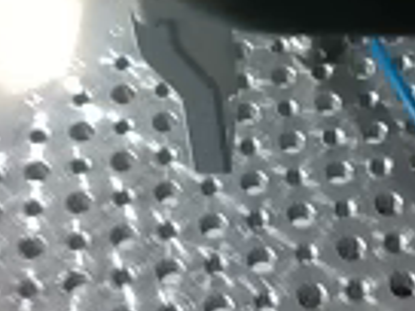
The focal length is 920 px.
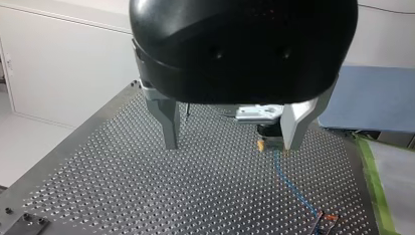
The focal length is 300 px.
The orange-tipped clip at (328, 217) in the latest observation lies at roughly sixty-nine centimetres from the camera.
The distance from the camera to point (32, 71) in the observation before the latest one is thirty-four centimetres.
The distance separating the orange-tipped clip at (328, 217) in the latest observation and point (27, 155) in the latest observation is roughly one hundred sixty-four centimetres.
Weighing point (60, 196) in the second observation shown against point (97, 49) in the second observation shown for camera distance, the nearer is point (60, 196) in the second observation shown.
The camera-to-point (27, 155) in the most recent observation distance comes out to one hundred seventy-two centimetres.
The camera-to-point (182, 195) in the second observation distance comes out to sixty-eight centimetres.
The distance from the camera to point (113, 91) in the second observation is one hundred seventy-six centimetres.
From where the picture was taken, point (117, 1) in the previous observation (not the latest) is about thirty-six centimetres away.
